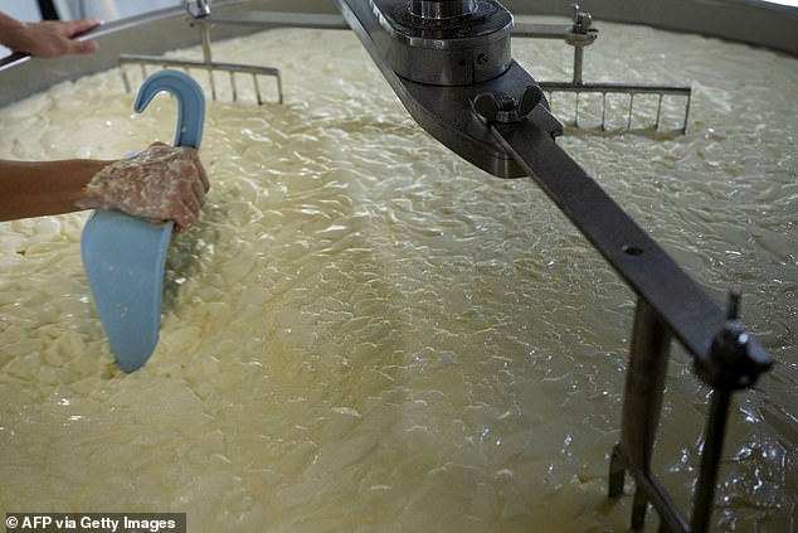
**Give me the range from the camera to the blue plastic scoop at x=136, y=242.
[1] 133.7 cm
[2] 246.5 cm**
1

